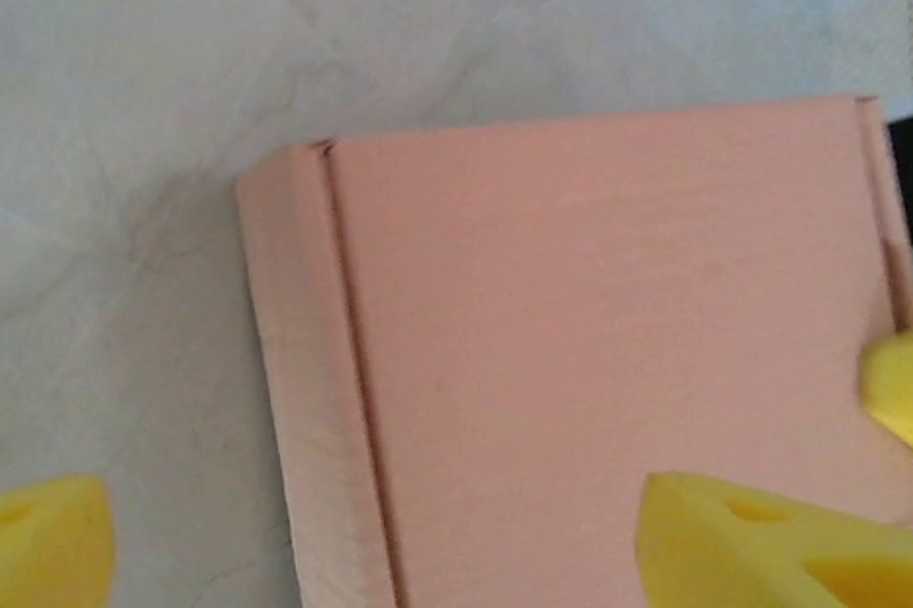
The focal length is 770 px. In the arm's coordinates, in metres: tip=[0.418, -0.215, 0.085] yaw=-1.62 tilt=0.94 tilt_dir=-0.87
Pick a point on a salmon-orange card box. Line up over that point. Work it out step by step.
Salmon-orange card box: at (594, 379)
Where the gripper would land: (118, 453)
Gap right in the picture ≈ 0.064 m
Gap up in the picture ≈ 0.012 m
Picture right, in the arm's axes = (cos(yaw), sin(yaw)) = (cos(-1.62), sin(-1.62)) = (-0.049, -0.999)
Picture up, in the arm's axes = (-sin(yaw), cos(yaw)) = (0.999, -0.049)
Move = gap right × picture right + gap up × picture up = 0.064 × (-0.049, -0.999) + 0.012 × (0.999, -0.049) = (0.009, -0.065) m
Target = tip + move = (0.418, -0.215) + (0.009, -0.065) = (0.427, -0.280) m
Length of the move = √(0.009² + (-0.065)²) = 0.066 m
Lined up before moving (within 0.02 m)? 0.066 ≥ 0.02, so no
